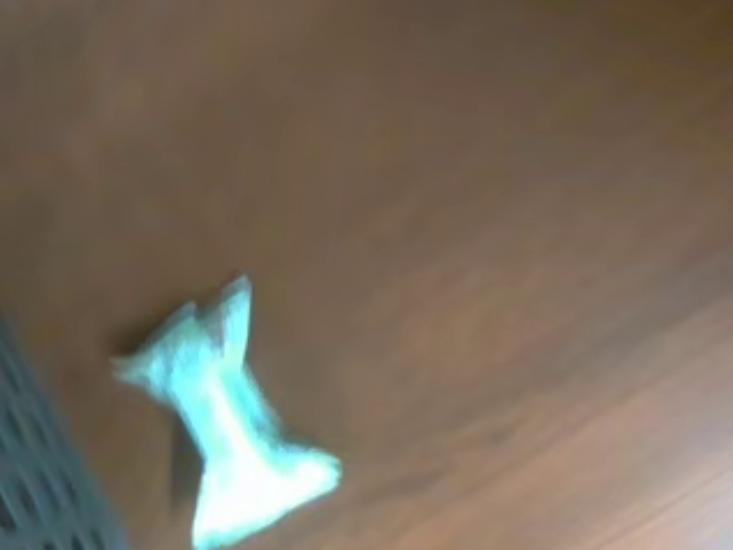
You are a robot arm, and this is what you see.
The point at (89, 541) sits 15.0 inches from the camera.
The camera sees the point at (28, 498) at a depth of 13.7 inches.
The estimated depth of the point at (38, 294) from the camera is 17.9 inches.
Straight-line distance, the point at (509, 216) to the point at (297, 511): 8.0 inches.
Along the camera's viewing axis, the point at (79, 160) is 18.1 inches out.
In camera coordinates, the point at (297, 511) has a depth of 16.7 inches.
The point at (121, 112) lies at roughly 18.0 inches from the camera.
